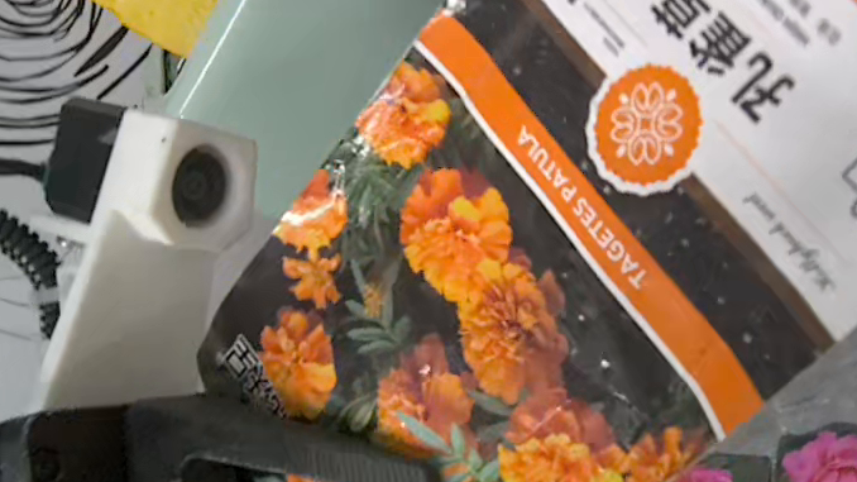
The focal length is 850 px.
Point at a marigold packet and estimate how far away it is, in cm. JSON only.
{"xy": [662, 156], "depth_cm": 16.8}
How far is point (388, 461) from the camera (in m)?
0.20
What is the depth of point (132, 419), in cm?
20.8
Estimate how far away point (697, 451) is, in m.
0.17
